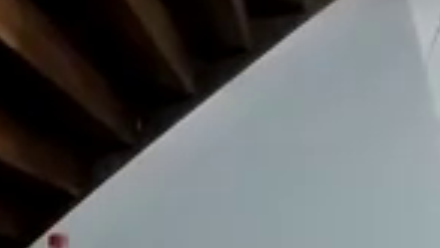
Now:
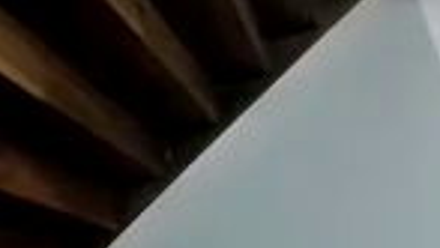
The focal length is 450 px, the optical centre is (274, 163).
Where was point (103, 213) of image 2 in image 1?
[66, 177]
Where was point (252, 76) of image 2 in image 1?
[233, 52]
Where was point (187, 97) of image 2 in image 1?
[164, 66]
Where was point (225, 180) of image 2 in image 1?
[195, 155]
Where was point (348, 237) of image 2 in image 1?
[314, 224]
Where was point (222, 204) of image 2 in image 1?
[189, 179]
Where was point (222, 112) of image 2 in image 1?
[199, 85]
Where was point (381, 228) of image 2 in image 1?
[347, 218]
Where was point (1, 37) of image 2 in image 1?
out of view
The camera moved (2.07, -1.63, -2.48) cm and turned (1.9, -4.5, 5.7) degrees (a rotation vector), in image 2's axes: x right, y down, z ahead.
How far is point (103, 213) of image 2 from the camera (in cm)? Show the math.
Same point in image 1: (66, 177)
Lens distortion: too large to triangulate
Depth: about 156.9 cm
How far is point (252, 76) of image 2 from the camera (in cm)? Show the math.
Same point in image 1: (233, 52)
Lens distortion: small
Corrected for the turn = (233, 52) rotated by (-1.9, 4.5, -5.7) degrees = (259, 71)
Disparity in x = 259 - 252 = 7 px, too small to triangulate
Depth: about 169.4 cm
